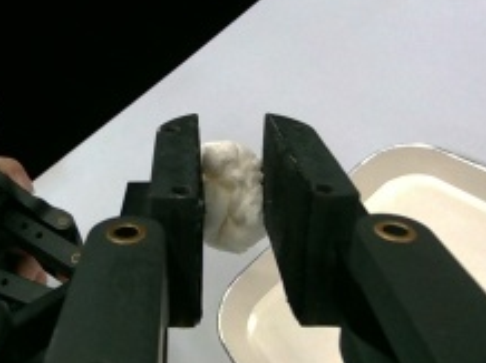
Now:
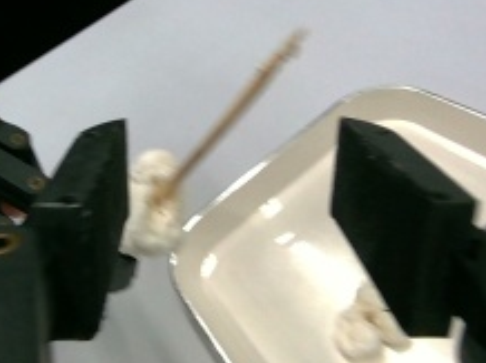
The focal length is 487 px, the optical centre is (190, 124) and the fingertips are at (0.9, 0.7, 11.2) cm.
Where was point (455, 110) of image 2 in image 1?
[466, 165]
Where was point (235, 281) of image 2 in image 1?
[275, 333]
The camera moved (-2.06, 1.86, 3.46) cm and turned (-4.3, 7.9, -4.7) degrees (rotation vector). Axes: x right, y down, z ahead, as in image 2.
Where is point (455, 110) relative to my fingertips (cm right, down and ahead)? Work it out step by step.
In image 1: (466, 165)
Lens distortion: small
Without the rotation = (466, 165) rotated by (4.3, -7.9, 4.7) degrees = (380, 145)
Parallax in x = 380 − 455 = -75 px
Pixels from centre = 380 − 190 = 190 px
Depth = (focal length × move right − pixels from centre × move ahead) ÷ parallax = (487 × (-2.06) − 190 × 3.46) ÷ (-75) = (-1003.22 − 657.4) ÷ (-75) = -1660.62 ÷ (-75) = 22.1 cm
Right of the camera = (x − centre x) × depth ÷ focal length = (455 − 190) × 22.1 ÷ 487 = 12.0 cm
Down from the camera = (y − centre y) × depth ÷ focal length = (110 − 124) × 22.1 ÷ 487 = -0.6 cm
From the fingertips = (right, down, depth) − fingertips = (12.0, -0.6, 22.1) − (0.9, 0.7, 11.2) = (11.1, -1.3, 10.9) cm
Between the fingers? no
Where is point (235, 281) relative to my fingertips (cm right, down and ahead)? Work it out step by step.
In image 1: (275, 333)
Lens distortion: small
Without the rotation = (275, 333) rotated by (4.3, -7.9, 4.7) degrees = (190, 292)
Parallax in x = 190 − 235 = -45 px
Pixels from centre = 190 − 190 = 0 px
Depth = (focal length × move right − pixels from centre × move ahead) ÷ parallax = (487 × (-2.06) − 0 × 3.46) ÷ (-45) = (-1003.22 − 0) ÷ (-45) = -1003.22 ÷ (-45) = 22.3 cm
Right of the camera = (x − centre x) × depth ÷ focal length = (235 − 190) × 22.3 ÷ 487 = 2.1 cm
Down from the camera = (y − centre y) × depth ÷ focal length = (281 − 124) × 22.3 ÷ 487 = 7.2 cm
From the fingertips = (right, down, depth) − fingertips = (2.1, 7.2, 22.3) − (0.9, 0.7, 11.2) = (1.2, 6.5, 11.1) cm
Between the fingers? no
